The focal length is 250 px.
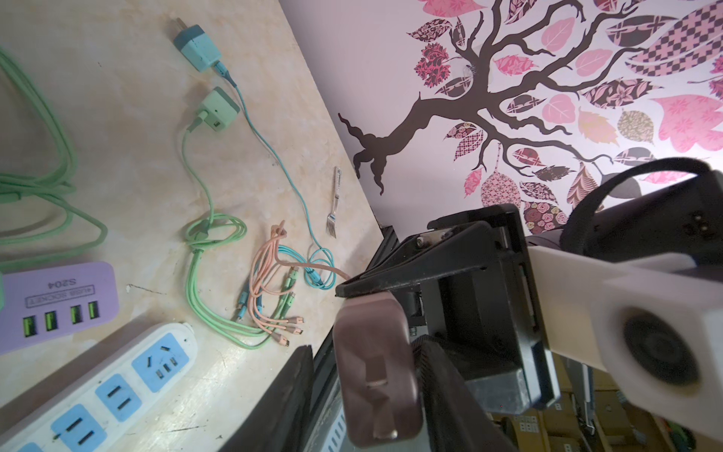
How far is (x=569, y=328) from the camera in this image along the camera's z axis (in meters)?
0.12

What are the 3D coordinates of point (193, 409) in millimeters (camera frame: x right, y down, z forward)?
(-181, 192, 265)

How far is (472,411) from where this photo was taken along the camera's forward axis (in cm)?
6.2

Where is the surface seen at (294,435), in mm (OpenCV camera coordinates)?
(-21, 61, 75)

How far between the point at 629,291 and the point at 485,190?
2.084 feet

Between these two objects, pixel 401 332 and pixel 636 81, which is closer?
pixel 401 332

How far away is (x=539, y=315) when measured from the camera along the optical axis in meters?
0.13

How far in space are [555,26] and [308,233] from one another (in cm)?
62.1

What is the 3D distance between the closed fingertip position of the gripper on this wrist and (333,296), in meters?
0.41

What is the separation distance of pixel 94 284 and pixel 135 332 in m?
0.06

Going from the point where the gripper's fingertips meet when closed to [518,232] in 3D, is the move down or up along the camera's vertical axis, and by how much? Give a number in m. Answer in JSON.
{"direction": "up", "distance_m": 0.041}

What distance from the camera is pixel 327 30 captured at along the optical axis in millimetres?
659

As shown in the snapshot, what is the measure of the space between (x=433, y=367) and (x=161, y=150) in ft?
1.21

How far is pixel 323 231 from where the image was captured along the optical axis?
1.701 ft

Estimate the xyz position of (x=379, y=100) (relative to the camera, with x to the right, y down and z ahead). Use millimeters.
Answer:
(38, -287, 677)

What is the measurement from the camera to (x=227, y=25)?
0.44 meters

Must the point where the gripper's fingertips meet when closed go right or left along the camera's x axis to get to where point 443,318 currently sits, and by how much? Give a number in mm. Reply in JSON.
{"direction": "right", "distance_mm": 51}

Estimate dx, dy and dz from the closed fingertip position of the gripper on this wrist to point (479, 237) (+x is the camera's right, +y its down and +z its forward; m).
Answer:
(0.058, -0.040, 0.033)

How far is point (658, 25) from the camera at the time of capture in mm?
454

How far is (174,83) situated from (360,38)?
46.2cm

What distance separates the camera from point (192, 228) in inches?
12.20

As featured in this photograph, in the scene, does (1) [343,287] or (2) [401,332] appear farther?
(1) [343,287]

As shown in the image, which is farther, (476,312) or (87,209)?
(87,209)

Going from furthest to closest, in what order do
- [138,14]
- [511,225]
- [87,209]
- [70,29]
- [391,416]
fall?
[138,14], [70,29], [87,209], [511,225], [391,416]

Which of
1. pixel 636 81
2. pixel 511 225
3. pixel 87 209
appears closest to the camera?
pixel 511 225

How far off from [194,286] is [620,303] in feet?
1.16

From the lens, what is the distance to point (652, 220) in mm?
139
